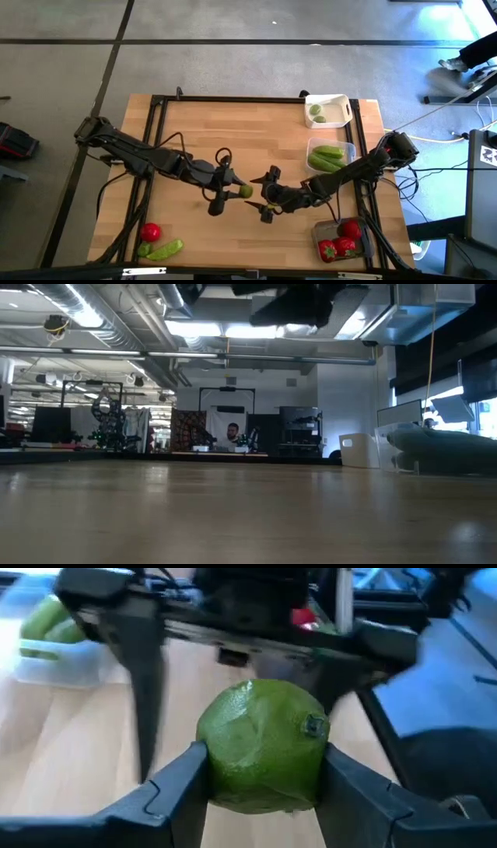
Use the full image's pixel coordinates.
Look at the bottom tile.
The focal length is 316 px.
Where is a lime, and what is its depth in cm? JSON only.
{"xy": [262, 746], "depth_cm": 9.1}
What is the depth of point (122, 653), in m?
0.148
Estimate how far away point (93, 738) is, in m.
0.371
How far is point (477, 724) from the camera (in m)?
1.514
